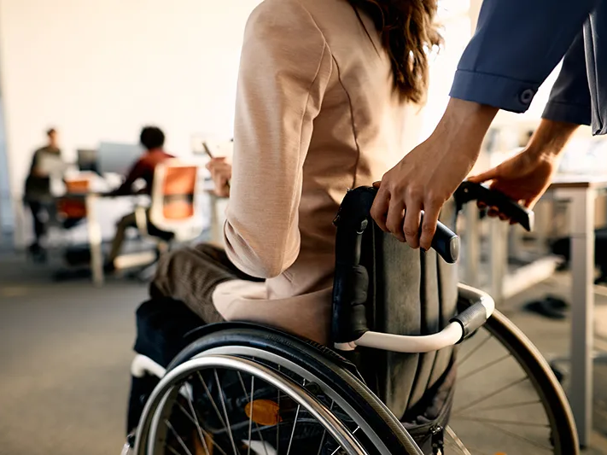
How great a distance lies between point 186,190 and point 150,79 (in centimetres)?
349

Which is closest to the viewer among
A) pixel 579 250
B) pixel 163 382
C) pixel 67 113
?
pixel 163 382

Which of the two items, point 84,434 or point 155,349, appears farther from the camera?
point 84,434

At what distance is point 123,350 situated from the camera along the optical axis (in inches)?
91.1

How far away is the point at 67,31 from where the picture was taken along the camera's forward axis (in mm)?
6159

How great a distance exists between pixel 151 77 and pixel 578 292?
20.6ft

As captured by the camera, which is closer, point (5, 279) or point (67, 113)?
point (5, 279)

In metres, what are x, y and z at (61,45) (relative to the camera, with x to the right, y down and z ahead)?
(-2.95, -2.22, 6.13)

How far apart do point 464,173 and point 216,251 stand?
68 centimetres

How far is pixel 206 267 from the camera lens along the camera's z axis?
1003 millimetres

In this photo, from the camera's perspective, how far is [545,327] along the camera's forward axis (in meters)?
2.41

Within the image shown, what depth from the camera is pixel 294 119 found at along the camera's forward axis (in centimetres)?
63

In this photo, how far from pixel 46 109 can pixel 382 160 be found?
6414mm

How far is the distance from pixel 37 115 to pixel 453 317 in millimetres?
6507

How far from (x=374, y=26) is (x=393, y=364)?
47 cm

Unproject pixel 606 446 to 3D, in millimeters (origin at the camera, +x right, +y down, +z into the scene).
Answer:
(841, 607, 1412)

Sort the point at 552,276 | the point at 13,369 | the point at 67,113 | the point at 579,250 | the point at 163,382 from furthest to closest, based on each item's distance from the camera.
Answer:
the point at 67,113
the point at 552,276
the point at 13,369
the point at 579,250
the point at 163,382

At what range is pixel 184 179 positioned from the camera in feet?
12.3

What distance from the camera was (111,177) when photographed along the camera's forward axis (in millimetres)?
6236

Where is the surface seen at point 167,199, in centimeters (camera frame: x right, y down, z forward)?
(-98, -20, 365)

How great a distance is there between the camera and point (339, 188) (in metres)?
0.71

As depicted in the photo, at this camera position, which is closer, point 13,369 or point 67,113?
point 13,369

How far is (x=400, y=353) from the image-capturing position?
680mm
